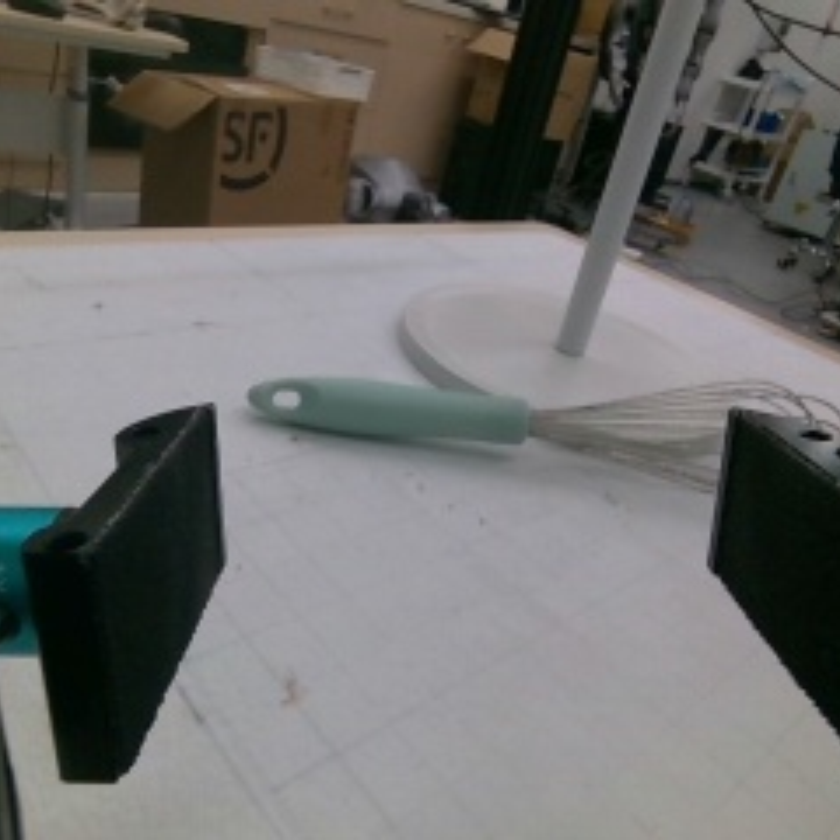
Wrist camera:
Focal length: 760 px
Query: Any idea how far the whisk at (x=656, y=432) is from the mint-green handle at (x=355, y=407)? [cm] Roughly is fine.
Result: 16 cm
Query: Can you tell how far the whisk is from the camera? [cm] Roughly is fine.
Result: 40 cm
Query: What's the overall length of the mint-green handle? [cm] Roughly is fine.
Result: 13 cm
Query: Checking: how far is the mint-green handle from my camera right now? [cm] Roughly is fine.
Result: 34 cm
